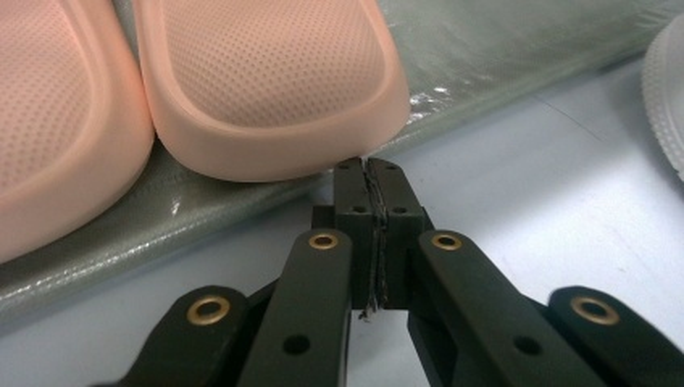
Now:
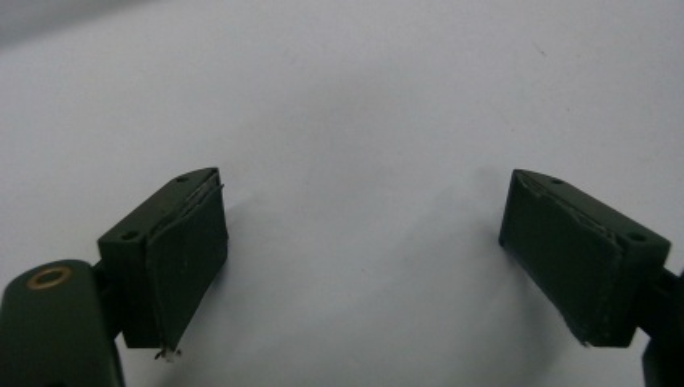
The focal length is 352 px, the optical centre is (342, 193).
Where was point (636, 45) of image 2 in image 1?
out of view
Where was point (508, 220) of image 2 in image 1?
on the gripper
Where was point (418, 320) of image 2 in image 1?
out of view
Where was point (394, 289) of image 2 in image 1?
out of view
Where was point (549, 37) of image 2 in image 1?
out of view
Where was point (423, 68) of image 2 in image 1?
out of view
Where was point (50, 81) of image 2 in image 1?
out of view
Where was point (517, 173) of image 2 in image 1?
on the gripper
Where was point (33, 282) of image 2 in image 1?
on the gripper
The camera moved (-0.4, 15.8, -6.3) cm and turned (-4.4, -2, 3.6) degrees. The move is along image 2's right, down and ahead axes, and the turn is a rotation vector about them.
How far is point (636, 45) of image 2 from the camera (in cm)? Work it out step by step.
Same point in image 1: out of view, so can't triangulate
Estimated depth: about 14.1 cm
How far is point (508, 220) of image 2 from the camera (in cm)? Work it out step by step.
Same point in image 1: it moves with the camera, so can't triangulate
Estimated depth: about 9.2 cm
